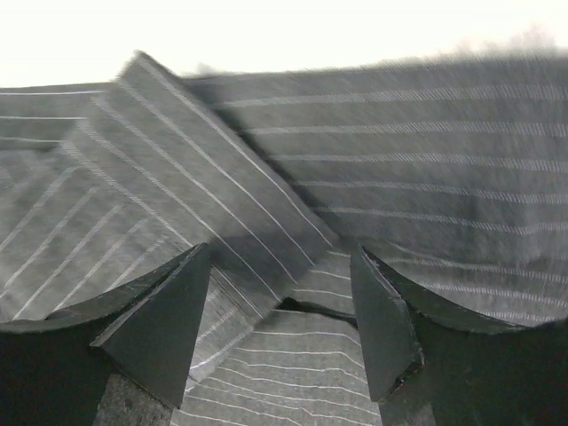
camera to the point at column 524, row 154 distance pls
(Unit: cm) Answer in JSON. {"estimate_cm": 13.2}
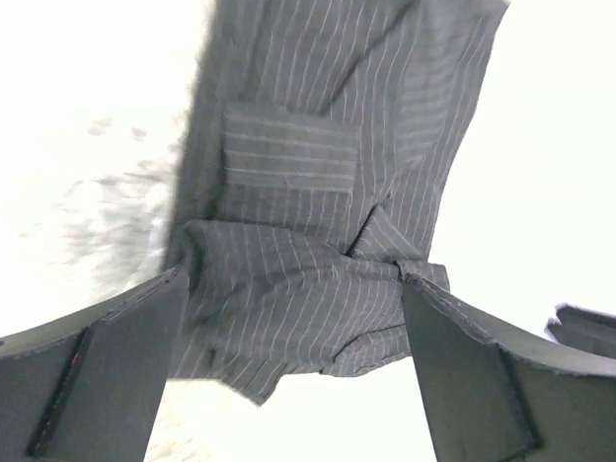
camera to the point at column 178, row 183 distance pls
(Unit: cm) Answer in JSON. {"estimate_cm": 26.4}
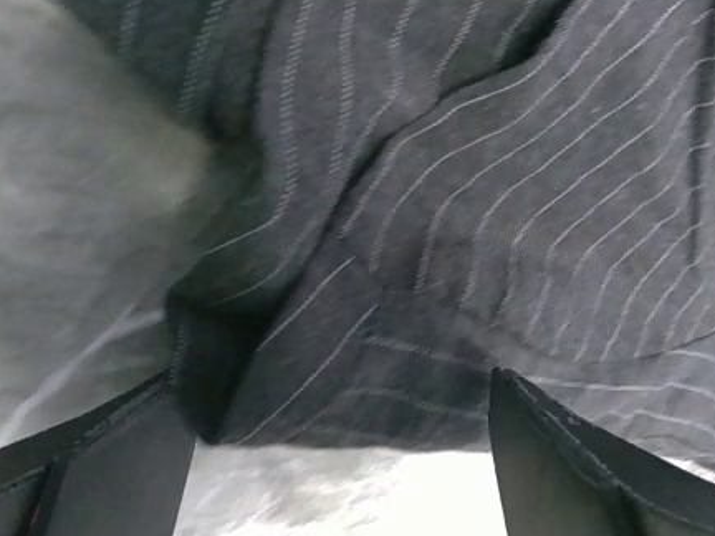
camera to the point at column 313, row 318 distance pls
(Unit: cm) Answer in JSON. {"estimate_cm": 12.8}
